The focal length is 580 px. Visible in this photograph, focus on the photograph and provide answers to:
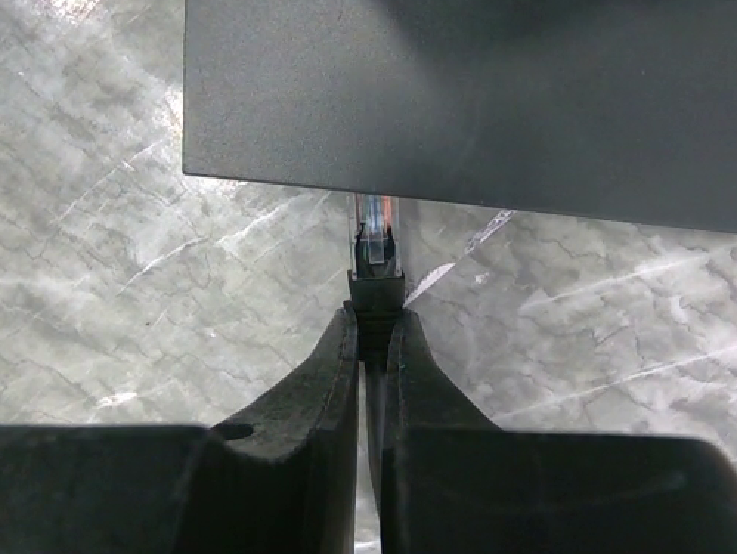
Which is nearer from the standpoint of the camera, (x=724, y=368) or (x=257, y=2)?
(x=257, y=2)

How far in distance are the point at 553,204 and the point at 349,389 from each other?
0.183ft

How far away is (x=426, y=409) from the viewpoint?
8.4 centimetres

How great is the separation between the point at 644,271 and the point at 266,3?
109 millimetres

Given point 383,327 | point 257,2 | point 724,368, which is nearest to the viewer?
point 257,2

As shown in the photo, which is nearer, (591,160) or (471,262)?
(591,160)

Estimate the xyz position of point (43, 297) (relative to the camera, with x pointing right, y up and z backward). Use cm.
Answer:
(-8.4, -0.5, -15.5)

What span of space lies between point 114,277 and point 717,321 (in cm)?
15.8

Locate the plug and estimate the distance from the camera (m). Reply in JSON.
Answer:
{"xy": [375, 243], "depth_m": 0.136}

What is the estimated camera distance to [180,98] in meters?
0.138

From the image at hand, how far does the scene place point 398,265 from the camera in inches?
5.54

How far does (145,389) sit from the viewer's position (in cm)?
16.2

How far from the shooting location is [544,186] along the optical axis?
0.114m

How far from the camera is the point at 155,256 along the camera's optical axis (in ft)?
0.492

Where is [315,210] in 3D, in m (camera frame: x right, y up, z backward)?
(-0.013, 0.017, -0.144)

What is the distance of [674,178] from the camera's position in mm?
112

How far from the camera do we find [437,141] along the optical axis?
112mm

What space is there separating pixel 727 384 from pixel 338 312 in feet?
0.353
